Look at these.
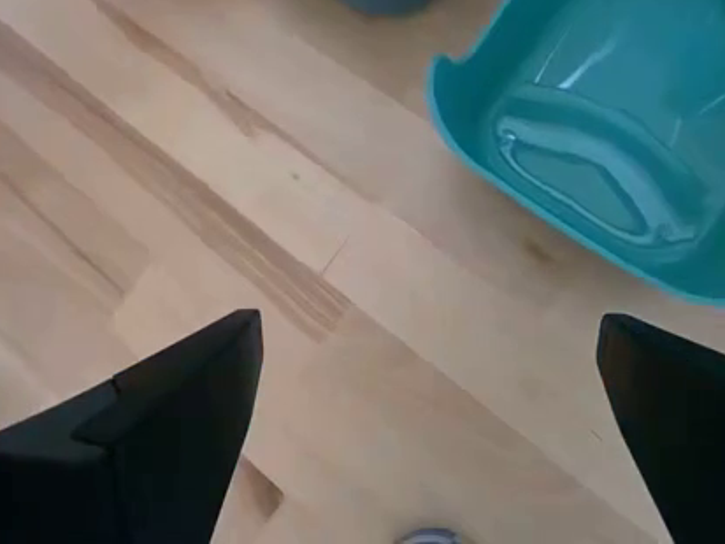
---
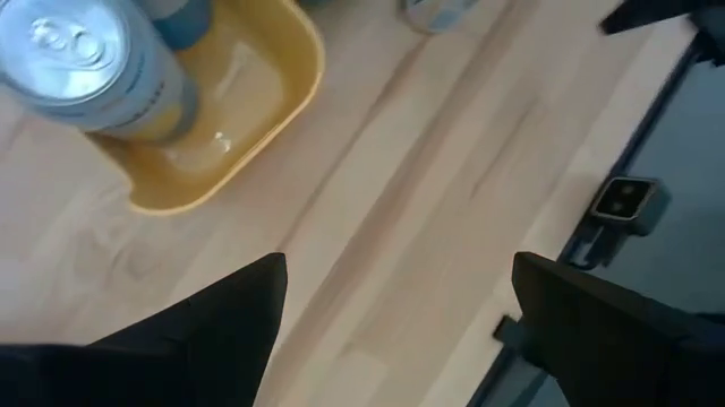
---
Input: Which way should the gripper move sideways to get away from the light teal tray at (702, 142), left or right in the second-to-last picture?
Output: left
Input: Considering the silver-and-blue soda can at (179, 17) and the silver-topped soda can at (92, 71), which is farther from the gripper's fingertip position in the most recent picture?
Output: silver-and-blue soda can
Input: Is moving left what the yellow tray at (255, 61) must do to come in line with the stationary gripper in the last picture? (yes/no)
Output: No.
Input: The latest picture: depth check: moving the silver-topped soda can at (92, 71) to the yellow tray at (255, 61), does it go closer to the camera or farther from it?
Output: farther
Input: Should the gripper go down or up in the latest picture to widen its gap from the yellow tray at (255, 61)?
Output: down
